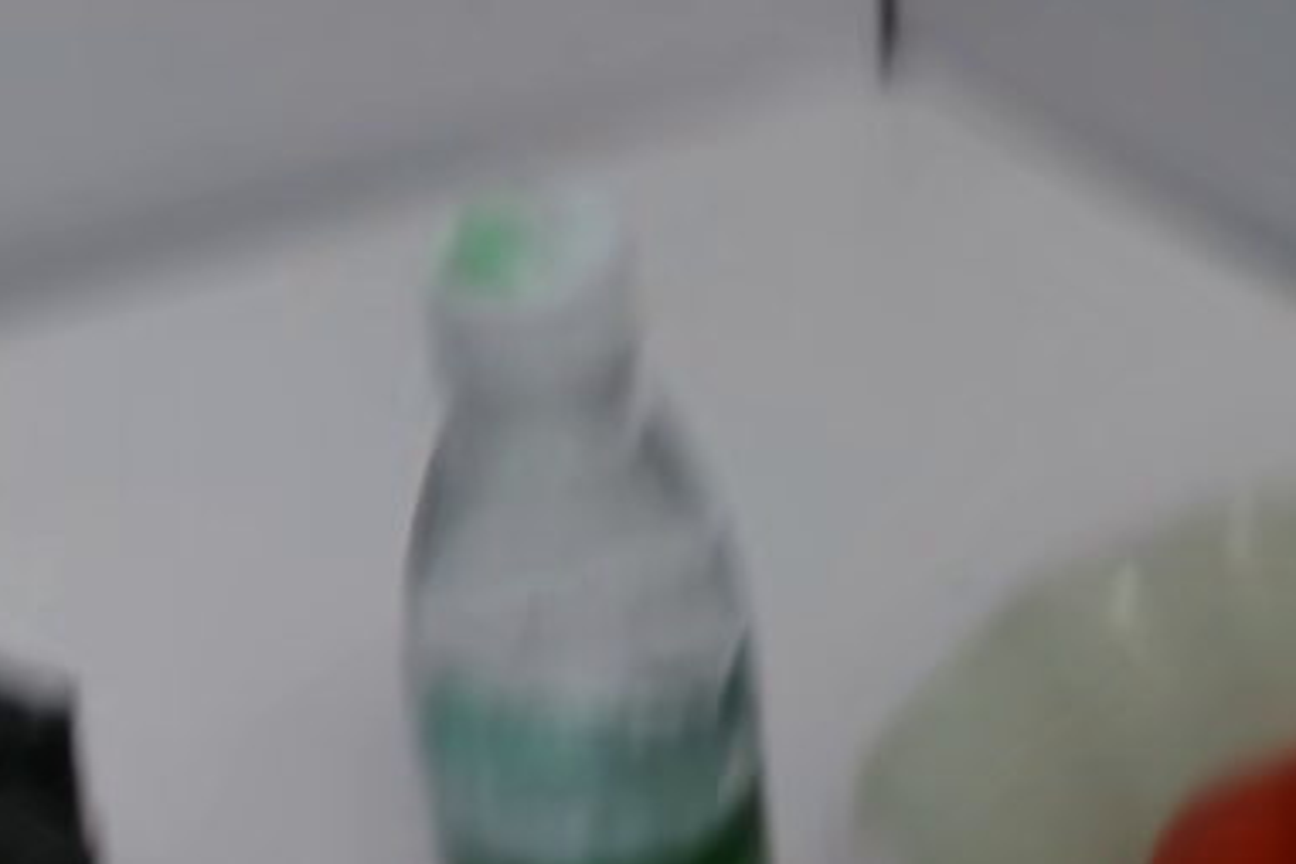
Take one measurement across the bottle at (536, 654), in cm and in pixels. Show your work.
Actual size ≈ 6.0 cm
Edges: (405, 665), (754, 636)
Size in the image = √((754 − 405)² + (665 − 636)²) = 350 px
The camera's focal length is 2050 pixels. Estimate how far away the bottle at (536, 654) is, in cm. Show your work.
Depth = focal length × actual size ÷ size in the image = 2050 × 6.0 ÷ 350 = 35.1 cm
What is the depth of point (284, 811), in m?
0.499
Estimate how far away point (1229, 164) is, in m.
0.662
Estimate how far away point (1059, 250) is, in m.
0.698
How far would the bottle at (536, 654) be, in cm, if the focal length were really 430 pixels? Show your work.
Depth = focal length × actual size ÷ size in the image = 430 × 6.0 ÷ 350 = 7.4 cm
